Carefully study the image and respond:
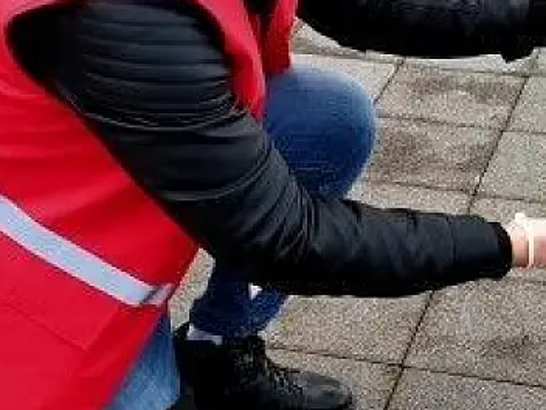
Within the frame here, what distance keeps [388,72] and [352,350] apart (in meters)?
2.03

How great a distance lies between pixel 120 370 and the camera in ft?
8.86

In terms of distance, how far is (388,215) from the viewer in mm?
2570

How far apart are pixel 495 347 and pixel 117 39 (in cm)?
185

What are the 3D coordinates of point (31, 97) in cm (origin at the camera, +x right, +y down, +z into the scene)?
(-45, -20, 242)

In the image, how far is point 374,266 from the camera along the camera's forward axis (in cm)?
250

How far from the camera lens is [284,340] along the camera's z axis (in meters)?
3.77

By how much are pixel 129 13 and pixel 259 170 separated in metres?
0.39

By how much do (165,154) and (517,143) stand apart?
8.98 ft

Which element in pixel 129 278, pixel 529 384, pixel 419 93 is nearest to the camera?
pixel 129 278

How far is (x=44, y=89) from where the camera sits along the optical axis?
2.41m

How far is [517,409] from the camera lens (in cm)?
342

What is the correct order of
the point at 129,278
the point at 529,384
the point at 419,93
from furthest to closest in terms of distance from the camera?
the point at 419,93 > the point at 529,384 > the point at 129,278

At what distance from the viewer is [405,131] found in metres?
4.95

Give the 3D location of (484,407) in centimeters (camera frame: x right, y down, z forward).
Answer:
(58, 56, 343)

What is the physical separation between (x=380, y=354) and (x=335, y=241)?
1.27m

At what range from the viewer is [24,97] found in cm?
242

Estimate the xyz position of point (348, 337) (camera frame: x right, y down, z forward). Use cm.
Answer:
(23, 40, 376)

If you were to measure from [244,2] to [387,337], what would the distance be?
4.79 feet

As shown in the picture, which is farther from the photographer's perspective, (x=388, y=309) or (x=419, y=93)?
(x=419, y=93)

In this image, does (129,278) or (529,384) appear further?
(529,384)

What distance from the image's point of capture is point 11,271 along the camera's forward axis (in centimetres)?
257

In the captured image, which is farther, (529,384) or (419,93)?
(419,93)
